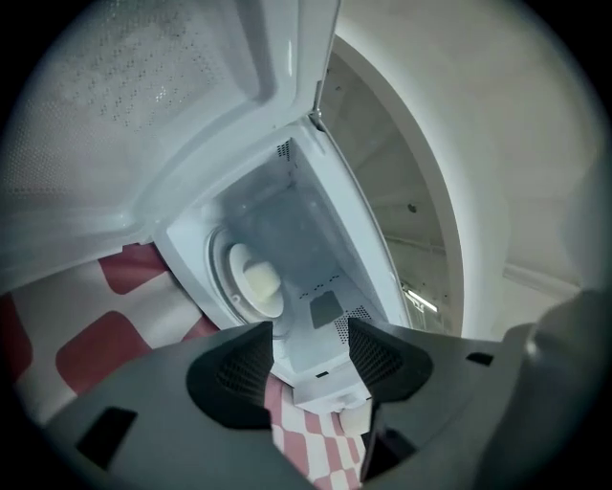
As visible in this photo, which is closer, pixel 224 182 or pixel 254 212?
pixel 224 182

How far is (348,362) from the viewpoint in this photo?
0.632 feet

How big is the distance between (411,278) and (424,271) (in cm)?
76.2

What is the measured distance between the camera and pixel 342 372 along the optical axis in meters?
0.195

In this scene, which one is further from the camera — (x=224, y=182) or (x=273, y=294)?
(x=273, y=294)

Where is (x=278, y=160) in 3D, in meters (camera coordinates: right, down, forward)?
(-0.035, -0.108, 0.160)

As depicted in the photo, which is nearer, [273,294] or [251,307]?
[251,307]

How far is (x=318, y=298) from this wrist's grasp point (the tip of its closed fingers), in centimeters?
26.7

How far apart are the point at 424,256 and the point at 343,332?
3933mm

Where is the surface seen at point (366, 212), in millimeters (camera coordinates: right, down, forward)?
(63, -37, 144)

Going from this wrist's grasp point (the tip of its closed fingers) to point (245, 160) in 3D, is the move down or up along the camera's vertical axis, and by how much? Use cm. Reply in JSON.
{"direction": "up", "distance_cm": 13.9}

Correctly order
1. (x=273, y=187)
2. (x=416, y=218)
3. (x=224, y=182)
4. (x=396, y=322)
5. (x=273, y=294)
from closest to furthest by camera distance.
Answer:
(x=224, y=182) → (x=396, y=322) → (x=273, y=294) → (x=273, y=187) → (x=416, y=218)

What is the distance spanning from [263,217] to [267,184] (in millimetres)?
107

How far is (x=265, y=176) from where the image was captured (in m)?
0.243

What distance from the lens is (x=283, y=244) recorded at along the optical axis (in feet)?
1.329

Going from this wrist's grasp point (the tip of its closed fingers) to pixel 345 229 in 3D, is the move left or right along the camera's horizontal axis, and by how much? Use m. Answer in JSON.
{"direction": "right", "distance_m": 0.033}

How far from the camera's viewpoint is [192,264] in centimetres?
15.0

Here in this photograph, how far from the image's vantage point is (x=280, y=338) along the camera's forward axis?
9.22 inches

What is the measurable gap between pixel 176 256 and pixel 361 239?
21.4 cm

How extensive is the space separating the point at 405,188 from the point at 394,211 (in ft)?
2.563

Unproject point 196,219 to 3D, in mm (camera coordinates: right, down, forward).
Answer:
(-162, -41, 180)

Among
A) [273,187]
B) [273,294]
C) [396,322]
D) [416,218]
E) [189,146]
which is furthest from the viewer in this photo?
[416,218]

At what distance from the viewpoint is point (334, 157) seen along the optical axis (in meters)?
0.128

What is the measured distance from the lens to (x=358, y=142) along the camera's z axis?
2857 millimetres

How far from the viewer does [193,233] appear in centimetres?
17.3

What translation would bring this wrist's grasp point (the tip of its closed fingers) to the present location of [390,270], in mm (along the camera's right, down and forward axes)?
(95, -25, 52)

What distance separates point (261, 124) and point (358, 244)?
14.5cm
